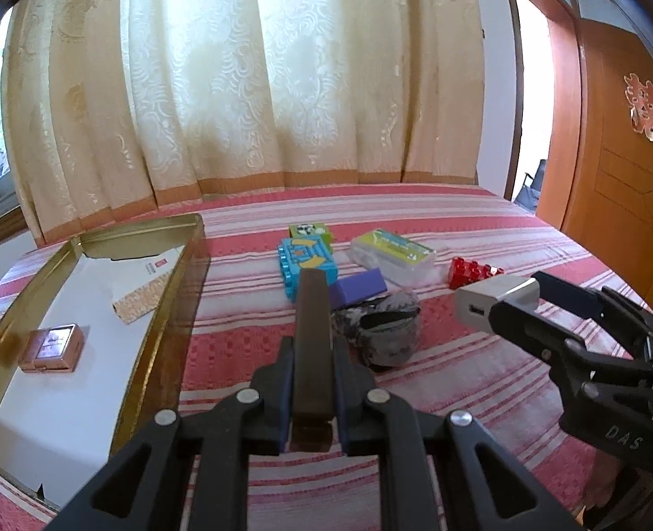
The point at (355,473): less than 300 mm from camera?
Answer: Yes.
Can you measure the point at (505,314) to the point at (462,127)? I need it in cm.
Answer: 60.8 cm.
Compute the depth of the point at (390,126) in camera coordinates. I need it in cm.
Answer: 49.5 cm.
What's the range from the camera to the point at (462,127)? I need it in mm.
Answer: 534 mm.
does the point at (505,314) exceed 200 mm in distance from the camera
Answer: No.
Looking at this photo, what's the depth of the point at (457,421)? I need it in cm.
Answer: 6.2 cm.
